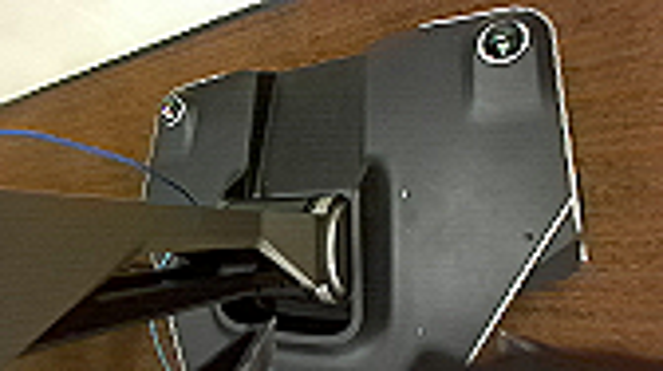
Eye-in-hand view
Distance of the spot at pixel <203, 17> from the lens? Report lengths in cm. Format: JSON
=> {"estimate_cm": 93.2}
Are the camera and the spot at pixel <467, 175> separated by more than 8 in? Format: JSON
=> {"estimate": true}
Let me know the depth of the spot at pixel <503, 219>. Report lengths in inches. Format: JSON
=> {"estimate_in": 15.3}
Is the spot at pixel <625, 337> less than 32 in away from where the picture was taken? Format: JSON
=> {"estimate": true}
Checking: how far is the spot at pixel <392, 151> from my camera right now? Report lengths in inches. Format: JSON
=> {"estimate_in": 17.8}
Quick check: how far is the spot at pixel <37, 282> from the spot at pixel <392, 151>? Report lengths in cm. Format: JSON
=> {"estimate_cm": 37.2}
